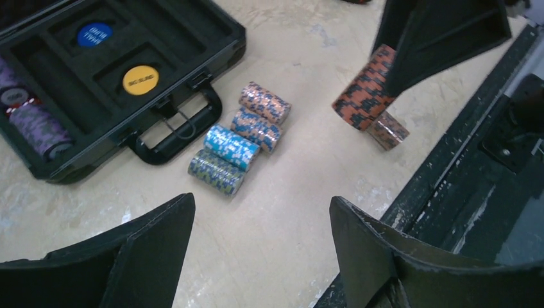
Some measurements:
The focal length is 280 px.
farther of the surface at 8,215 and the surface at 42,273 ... The surface at 8,215.
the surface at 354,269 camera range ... 10 cm.
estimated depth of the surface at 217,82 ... 44 cm.
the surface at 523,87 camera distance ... 49 cm.
